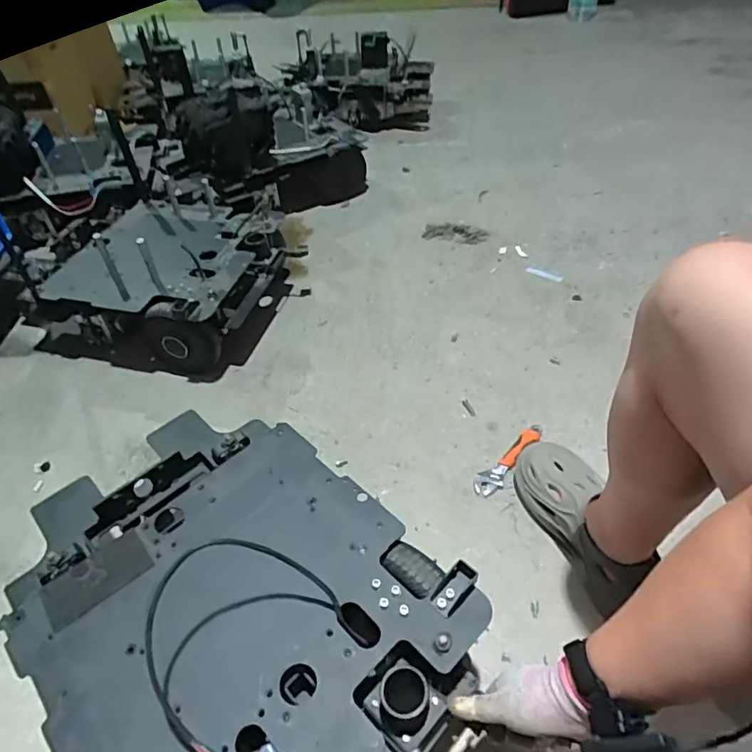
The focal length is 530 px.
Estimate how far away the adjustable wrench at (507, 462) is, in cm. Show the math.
Edge pixels: (476, 493), (541, 431)
Real span across the line of sight ≈ 16.3 cm
Span in pixels = √((541 - 476)² + (493 - 431)²) = 90 px
Distance = focal length × real span / span in pixels = 530 × 16.3 / 90 = 96.0 cm
